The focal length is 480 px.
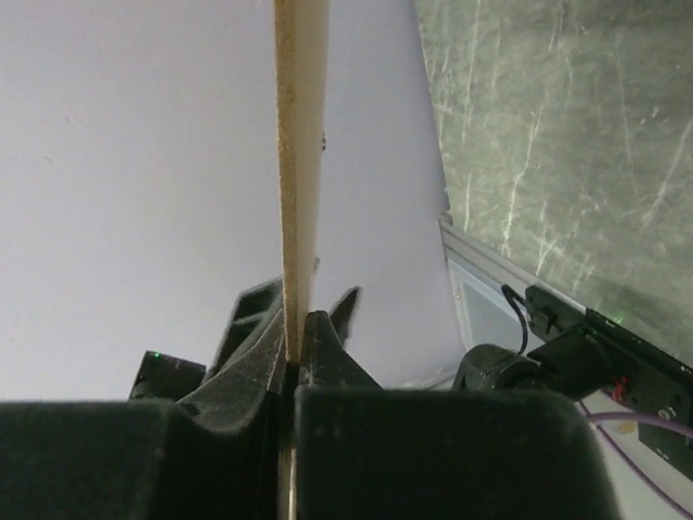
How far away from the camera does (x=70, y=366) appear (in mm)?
613

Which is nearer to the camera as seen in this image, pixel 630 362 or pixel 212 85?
pixel 630 362

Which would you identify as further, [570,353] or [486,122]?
[486,122]

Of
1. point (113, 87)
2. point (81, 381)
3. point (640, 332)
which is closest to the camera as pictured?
point (640, 332)

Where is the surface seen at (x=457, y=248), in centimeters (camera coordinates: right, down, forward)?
(16.3, -1.8, 72.1)

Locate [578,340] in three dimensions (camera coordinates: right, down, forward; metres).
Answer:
(0.230, 0.079, 0.486)

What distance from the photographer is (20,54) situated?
1.502 ft

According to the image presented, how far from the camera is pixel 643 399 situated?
459mm

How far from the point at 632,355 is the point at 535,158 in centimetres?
20.4

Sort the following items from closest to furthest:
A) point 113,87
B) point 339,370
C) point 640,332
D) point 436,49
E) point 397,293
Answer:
point 339,370
point 640,332
point 113,87
point 436,49
point 397,293

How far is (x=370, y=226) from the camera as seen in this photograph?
0.690 m

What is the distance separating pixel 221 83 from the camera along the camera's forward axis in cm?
53.8

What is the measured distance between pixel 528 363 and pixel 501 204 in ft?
0.654

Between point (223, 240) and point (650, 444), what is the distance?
1.710 ft

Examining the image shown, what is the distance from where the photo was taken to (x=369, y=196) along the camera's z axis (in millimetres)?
668

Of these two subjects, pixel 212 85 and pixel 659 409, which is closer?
pixel 659 409

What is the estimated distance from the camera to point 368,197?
2.197ft

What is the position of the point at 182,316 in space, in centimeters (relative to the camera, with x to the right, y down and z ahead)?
(-22.2, 7.7, 64.1)

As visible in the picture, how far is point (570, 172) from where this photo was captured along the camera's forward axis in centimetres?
44.1

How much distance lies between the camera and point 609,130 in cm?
38.3

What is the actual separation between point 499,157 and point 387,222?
20.7 centimetres

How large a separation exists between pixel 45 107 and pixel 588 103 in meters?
0.520

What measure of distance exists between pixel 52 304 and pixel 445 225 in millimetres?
542
